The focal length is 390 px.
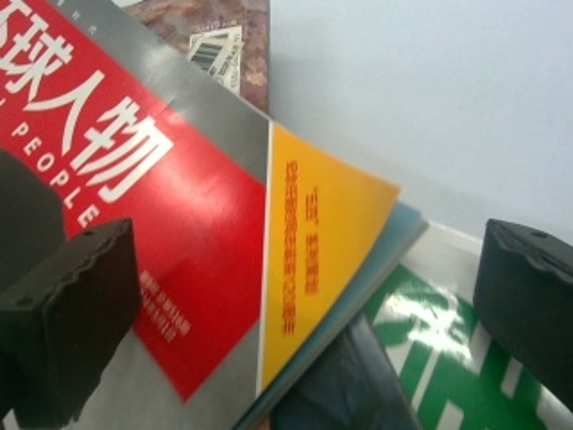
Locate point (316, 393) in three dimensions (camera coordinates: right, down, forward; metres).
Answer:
(0.007, 0.041, 0.090)

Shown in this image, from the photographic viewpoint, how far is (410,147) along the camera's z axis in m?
0.142

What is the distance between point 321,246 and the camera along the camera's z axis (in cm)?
9.4

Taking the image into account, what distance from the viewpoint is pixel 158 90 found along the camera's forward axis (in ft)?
0.403

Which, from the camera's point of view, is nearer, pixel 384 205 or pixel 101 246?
pixel 101 246

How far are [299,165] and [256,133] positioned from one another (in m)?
0.017

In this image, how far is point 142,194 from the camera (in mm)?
111

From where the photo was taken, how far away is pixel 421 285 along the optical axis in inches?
4.12

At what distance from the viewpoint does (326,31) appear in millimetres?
176

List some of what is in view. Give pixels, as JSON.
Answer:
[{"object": "red title band", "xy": [119, 153]}]

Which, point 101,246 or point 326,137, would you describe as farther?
point 326,137

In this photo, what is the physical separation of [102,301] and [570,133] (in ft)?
0.494

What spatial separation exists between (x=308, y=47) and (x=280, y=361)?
138 mm

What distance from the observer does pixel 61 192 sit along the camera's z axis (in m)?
0.118

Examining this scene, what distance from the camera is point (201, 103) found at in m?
0.117

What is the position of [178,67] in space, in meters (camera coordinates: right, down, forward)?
(-0.035, -0.048, 0.125)

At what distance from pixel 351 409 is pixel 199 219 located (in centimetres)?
5.9

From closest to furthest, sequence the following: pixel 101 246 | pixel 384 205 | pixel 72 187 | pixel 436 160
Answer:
pixel 101 246, pixel 384 205, pixel 72 187, pixel 436 160
